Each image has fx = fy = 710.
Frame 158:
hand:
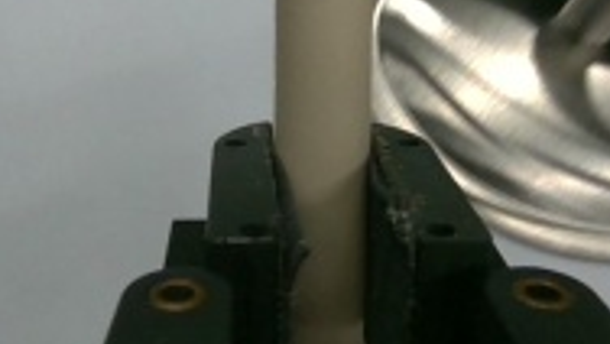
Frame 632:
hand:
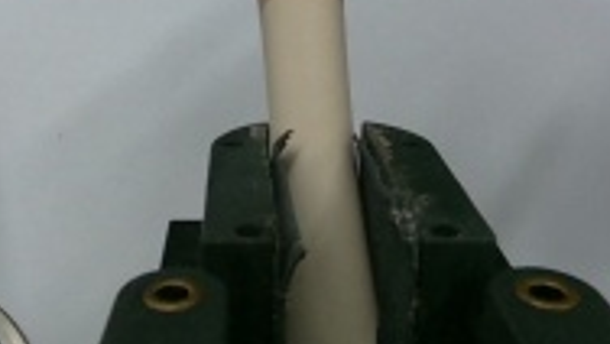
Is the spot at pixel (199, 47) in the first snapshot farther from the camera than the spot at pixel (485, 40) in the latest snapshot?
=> no
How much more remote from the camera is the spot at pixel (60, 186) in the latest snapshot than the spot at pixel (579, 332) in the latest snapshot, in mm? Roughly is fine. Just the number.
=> 243
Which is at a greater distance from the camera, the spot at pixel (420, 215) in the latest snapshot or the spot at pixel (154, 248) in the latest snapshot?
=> spot at pixel (154, 248) in the latest snapshot
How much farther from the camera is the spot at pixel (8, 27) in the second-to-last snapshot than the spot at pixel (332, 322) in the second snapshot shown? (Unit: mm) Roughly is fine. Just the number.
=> 126
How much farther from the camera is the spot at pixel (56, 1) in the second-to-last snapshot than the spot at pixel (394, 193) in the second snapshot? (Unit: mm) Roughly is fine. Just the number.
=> 138
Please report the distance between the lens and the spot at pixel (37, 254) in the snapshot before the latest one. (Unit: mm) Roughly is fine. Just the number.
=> 188
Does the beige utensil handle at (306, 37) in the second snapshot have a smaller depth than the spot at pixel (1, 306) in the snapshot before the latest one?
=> yes
